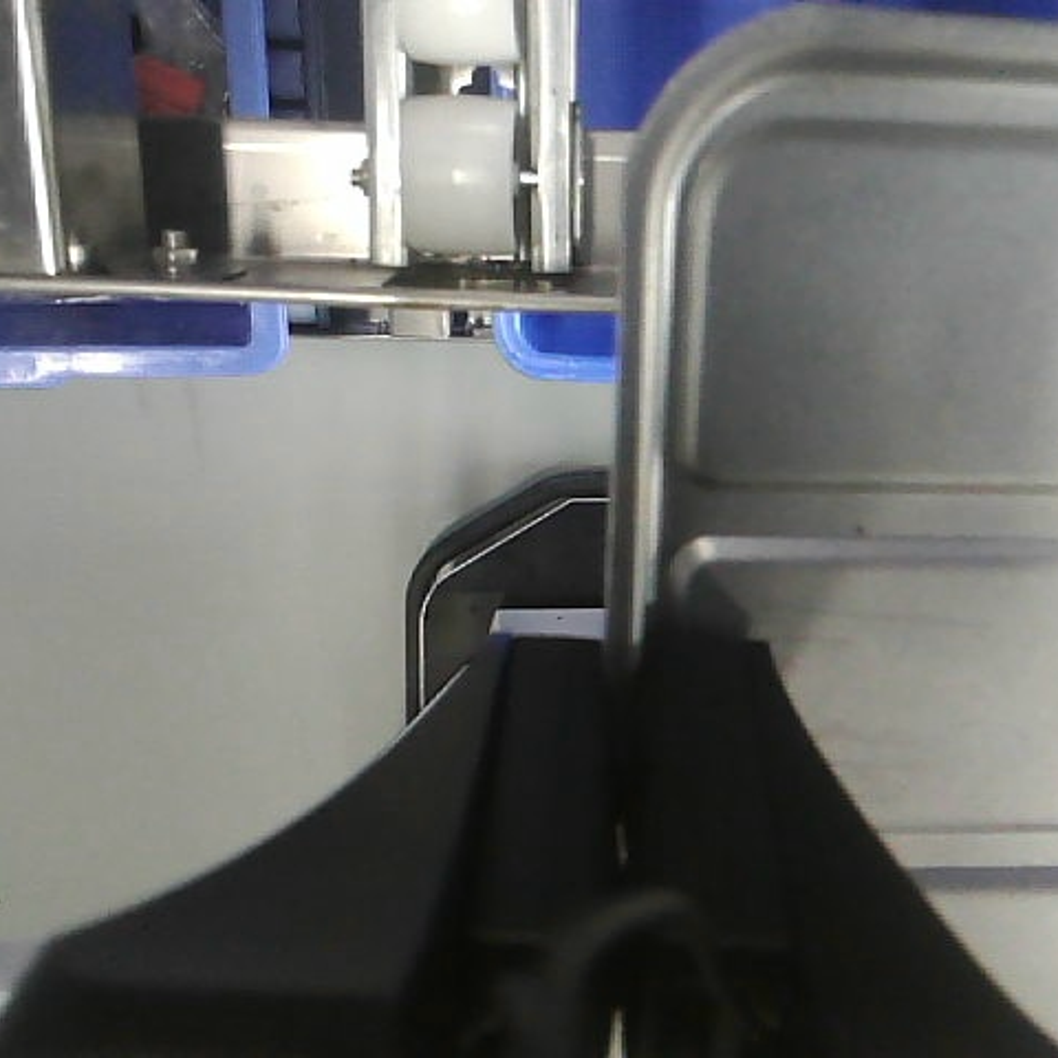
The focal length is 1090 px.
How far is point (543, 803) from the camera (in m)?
0.089
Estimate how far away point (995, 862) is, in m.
0.137
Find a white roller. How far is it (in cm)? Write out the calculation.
Location: (459, 137)
Edge pixels: (459, 98), (459, 252)
Span in pixels = 252 - 98 = 154 px
Actual span ≈ 3.1 cm
Distance = focal length × actual span / span in pixels = 1090 × 3.1 / 154 = 21.9 cm
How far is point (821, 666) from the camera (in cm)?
12.4
